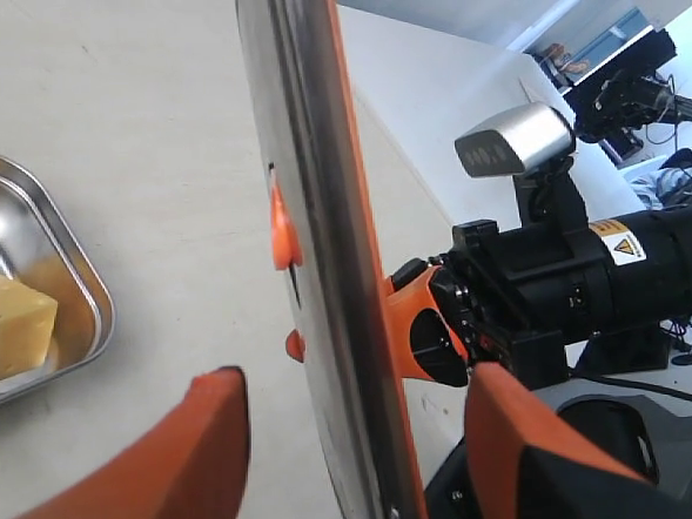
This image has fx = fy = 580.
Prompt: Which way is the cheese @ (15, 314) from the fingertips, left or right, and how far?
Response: 7.4 inches left

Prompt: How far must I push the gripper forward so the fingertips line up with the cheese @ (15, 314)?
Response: 7.5 inches

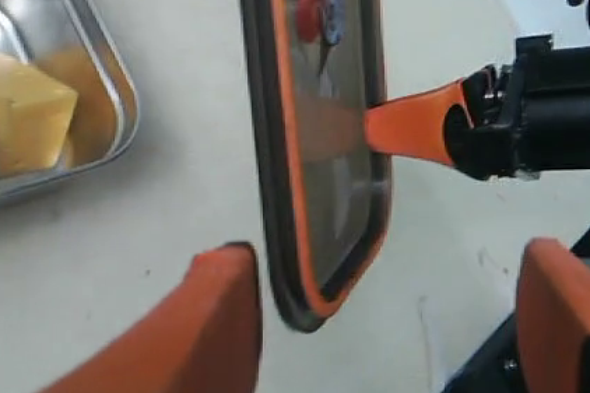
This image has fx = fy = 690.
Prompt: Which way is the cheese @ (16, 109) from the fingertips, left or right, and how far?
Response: 7.0 inches left

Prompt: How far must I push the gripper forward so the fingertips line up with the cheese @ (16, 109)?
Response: 8.3 inches

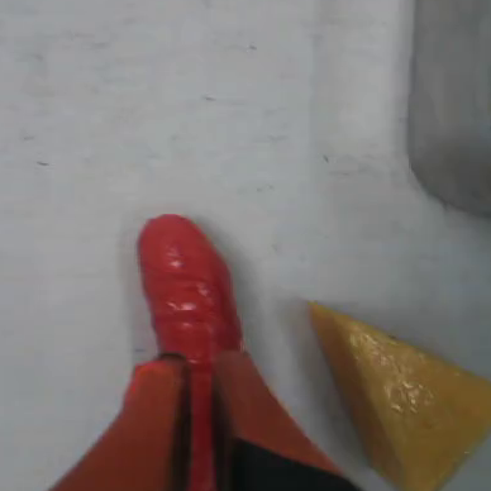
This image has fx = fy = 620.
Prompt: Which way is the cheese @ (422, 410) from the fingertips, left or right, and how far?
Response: 2.8 inches right

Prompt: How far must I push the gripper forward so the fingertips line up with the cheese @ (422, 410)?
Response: 2.6 inches

